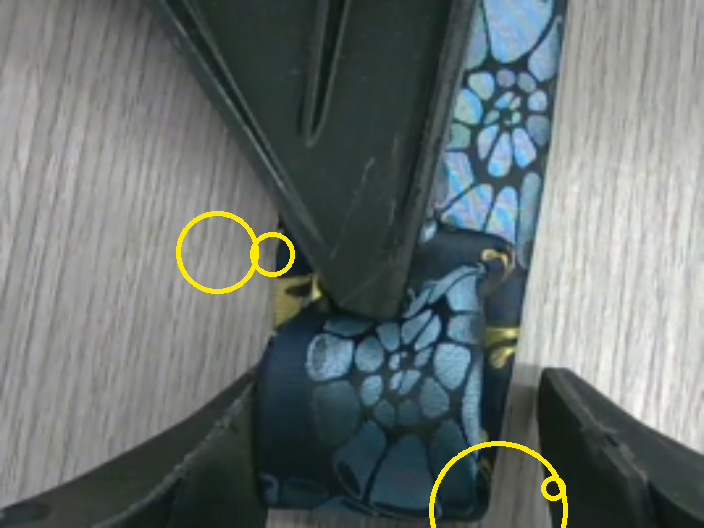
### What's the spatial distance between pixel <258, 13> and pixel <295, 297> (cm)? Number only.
5.3

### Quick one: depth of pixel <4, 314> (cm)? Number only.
15.9

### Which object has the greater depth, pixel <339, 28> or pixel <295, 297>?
pixel <295, 297>

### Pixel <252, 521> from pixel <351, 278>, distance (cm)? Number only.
4.3

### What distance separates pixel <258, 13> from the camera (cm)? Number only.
12.3

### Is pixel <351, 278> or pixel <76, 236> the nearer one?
pixel <351, 278>

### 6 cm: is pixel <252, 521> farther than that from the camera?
Yes

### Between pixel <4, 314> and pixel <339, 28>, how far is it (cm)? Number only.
9.3

